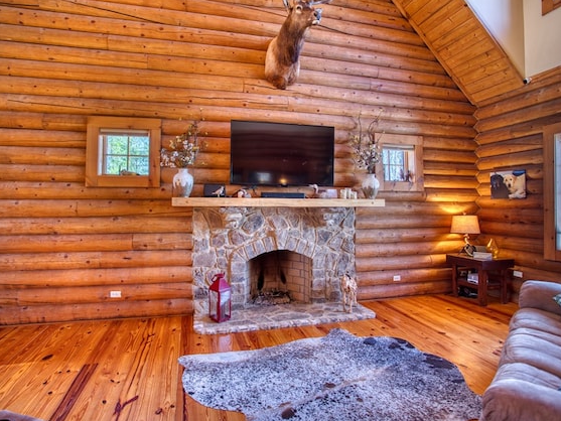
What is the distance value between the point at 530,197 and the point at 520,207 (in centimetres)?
18

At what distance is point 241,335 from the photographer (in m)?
3.11

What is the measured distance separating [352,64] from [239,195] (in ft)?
8.60

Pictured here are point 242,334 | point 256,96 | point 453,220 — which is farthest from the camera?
point 453,220

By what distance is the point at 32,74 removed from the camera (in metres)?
3.23

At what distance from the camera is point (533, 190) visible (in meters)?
4.25

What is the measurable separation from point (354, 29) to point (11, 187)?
4.90 meters

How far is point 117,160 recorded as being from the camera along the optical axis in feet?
11.5

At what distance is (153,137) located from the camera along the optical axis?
351 cm

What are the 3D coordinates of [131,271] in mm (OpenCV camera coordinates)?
(-1810, 738, 3463)

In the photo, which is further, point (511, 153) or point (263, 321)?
point (511, 153)

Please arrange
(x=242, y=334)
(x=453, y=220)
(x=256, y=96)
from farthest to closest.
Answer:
(x=453, y=220) → (x=256, y=96) → (x=242, y=334)

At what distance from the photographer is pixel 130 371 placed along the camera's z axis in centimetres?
238

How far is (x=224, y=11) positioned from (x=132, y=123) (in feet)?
6.17

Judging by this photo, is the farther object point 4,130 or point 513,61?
point 513,61

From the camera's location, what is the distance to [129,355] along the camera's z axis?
2639mm

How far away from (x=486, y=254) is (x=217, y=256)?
3.83 m

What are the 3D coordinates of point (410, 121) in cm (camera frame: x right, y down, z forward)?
(199, -137, 464)

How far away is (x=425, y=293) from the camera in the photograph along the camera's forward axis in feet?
15.4

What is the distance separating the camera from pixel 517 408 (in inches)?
48.6

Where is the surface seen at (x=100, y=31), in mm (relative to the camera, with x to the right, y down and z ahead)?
(-2162, -2140, 3405)

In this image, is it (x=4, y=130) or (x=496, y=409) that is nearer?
(x=496, y=409)

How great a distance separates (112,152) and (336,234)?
3107 millimetres
